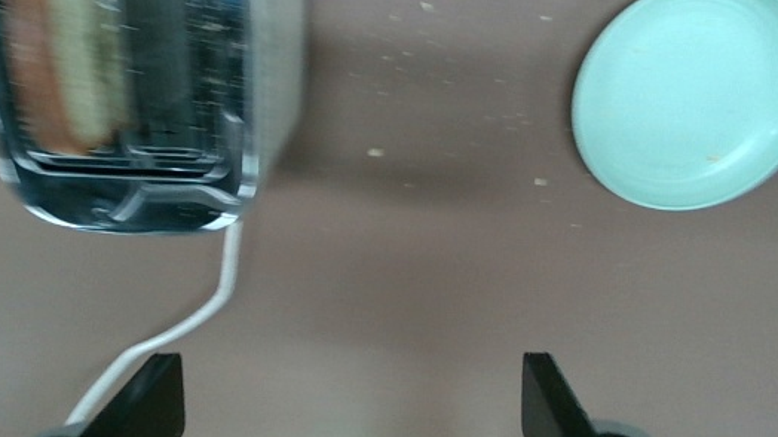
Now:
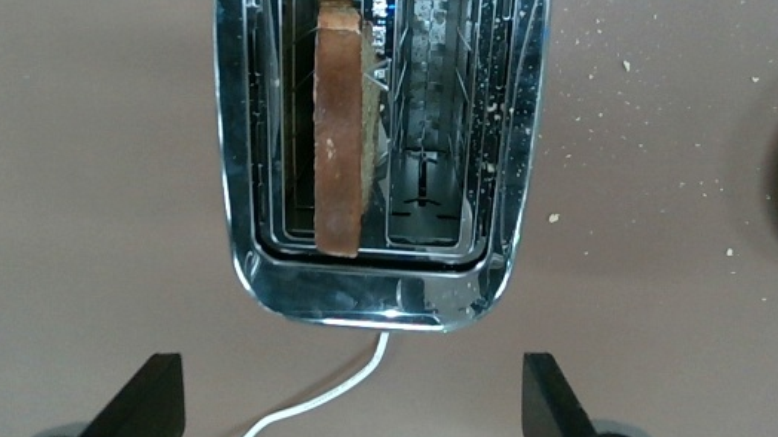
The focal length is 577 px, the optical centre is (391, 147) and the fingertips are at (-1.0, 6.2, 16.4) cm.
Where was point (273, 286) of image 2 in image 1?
[42, 194]
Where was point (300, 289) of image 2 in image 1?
[67, 196]
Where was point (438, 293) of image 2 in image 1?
[188, 198]
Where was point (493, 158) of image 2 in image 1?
[216, 72]
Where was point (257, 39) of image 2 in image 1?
out of view
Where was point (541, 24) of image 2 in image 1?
out of view
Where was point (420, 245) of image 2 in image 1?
[165, 154]
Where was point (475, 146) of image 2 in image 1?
[196, 61]
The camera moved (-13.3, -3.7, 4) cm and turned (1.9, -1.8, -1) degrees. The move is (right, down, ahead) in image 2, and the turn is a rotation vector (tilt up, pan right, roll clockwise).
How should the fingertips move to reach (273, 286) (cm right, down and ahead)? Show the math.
In image 1: (42, 194)
Lens distortion: small
Corrected for the turn = (42, 194) rotated by (-1.9, 1.8, 1) degrees = (64, 206)
Disparity in x = 64 − 273 = -209 px
Pixels from centre = 64 − 391 = -327 px
Depth = (focal length × move right − pixels from centre × move ahead) / disparity = (577 × (-13.3) − (-327) × 4) / (-209) = (-7674.1 − (-1308)) / (-209) = -6366.1 / (-209) = 30.5 cm
Right of the camera = (x − centre x) × depth / focal length = (273 − 391) × 30.5 / 577 = -6.2 cm
Down from the camera = (y − centre y) × depth / focal length = (286 − 147) × 30.5 / 577 = 7.3 cm
From the fingertips = (right, down, depth) − fingertips = (-6.2, 7.3, 30.5) − (-1.0, 6.2, 16.4) = (-5.2, 1.1, 14.1) cm
Between the fingers? no
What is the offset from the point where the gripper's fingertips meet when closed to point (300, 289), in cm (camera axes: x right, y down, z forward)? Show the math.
In image 1: (67, 196)
Lens distortion: small
Corrected for the turn = (67, 196) rotated by (-1.9, 1.8, 1) degrees = (89, 209)
Disparity in x = 89 − 300 = -211 px
Pixels from centre = 89 − 391 = -302 px
Depth = (focal length × move right − pixels from centre × move ahead) / disparity = (577 × (-13.3) − (-302) × 4) / (-211) = (-7674.1 − (-1208)) / (-211) = -6466.1 / (-211) = 30.6 cm
Right of the camera = (x − centre x) × depth / focal length = (300 − 391) × 30.6 / 577 = -4.8 cm
Down from the camera = (y − centre y) × depth / focal length = (289 − 147) × 30.6 / 577 = 7.5 cm
From the fingertips = (right, down, depth) − fingertips = (-4.8, 7.5, 30.6) − (-1.0, 6.2, 16.4) = (-3.8, 1.3, 14.2) cm
Between the fingers? no
